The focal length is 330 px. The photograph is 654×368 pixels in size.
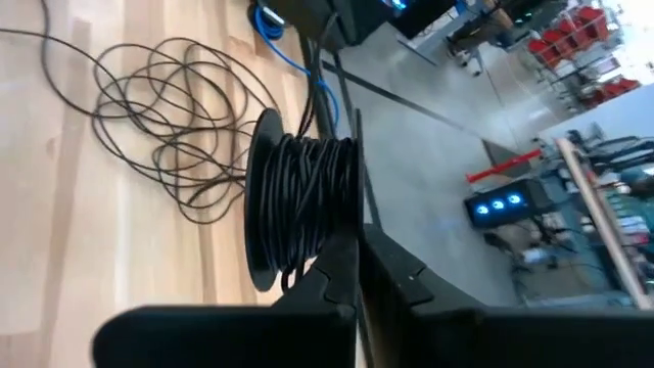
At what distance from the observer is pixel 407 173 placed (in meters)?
2.21

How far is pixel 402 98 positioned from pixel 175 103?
241.2cm

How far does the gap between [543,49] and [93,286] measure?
5.80m

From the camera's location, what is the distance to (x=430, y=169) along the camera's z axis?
2.45 m

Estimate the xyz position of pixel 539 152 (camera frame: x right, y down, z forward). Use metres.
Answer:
(1.693, -0.234, 2.596)

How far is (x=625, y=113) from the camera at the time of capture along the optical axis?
3.85 meters

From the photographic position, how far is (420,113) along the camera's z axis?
269.2cm

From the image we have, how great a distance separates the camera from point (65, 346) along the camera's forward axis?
239mm

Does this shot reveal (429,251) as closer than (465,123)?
Yes

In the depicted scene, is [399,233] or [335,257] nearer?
[335,257]

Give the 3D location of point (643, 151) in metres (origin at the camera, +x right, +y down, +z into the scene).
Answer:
(2.565, -0.245, 2.639)

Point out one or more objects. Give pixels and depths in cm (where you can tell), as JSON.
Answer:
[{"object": "black spool", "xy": [298, 205], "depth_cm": 12.1}, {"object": "cords", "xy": [165, 118]}]

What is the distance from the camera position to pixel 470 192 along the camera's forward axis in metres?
2.76

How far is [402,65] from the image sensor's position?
9.260 feet

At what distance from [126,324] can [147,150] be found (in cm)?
34.3

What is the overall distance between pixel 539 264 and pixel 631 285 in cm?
84.6

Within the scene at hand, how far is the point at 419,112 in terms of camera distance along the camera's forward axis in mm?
2686

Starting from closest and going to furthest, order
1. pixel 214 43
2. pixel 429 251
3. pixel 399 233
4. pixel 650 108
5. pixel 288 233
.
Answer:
1. pixel 288 233
2. pixel 214 43
3. pixel 399 233
4. pixel 429 251
5. pixel 650 108
